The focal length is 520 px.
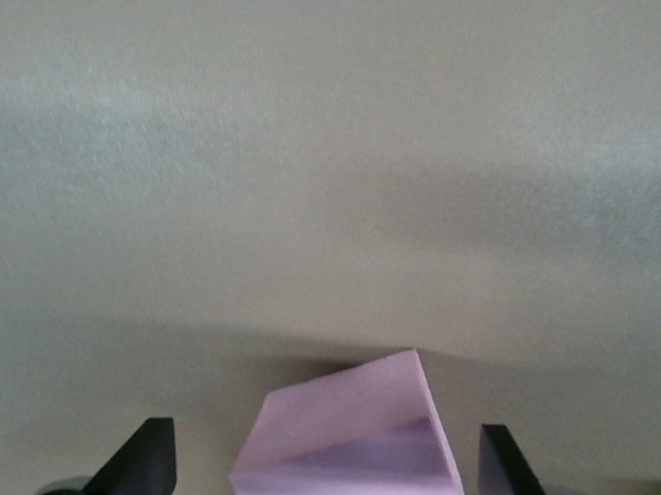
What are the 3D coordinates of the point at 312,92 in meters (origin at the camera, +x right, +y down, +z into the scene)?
(-0.007, -0.058, 0.196)

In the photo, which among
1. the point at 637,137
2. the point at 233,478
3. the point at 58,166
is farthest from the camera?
the point at 58,166

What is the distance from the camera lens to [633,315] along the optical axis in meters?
0.198

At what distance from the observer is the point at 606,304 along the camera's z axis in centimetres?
19.8

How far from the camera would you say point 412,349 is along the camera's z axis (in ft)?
0.677

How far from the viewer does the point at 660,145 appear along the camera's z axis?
7.37 inches

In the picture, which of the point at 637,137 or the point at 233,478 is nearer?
the point at 233,478

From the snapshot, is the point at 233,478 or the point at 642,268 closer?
the point at 233,478

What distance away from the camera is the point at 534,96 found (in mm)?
189

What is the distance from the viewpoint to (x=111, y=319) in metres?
0.216

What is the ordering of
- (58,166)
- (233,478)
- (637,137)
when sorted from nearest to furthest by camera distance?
(233,478) → (637,137) → (58,166)

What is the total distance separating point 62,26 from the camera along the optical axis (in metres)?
0.200

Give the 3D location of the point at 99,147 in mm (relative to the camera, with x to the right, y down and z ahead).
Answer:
(-89, -39, 206)

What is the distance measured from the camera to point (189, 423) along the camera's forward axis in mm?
220

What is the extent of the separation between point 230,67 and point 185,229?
6.4cm

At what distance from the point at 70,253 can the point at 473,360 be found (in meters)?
0.167

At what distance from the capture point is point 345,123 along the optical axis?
19.6cm

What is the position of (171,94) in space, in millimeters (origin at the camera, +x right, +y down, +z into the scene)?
(-60, -58, 200)

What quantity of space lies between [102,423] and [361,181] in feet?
0.490

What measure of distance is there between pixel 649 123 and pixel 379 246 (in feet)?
0.365

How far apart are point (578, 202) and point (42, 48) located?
21.2 cm

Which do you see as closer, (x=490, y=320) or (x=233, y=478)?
(x=233, y=478)

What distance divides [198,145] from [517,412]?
166mm
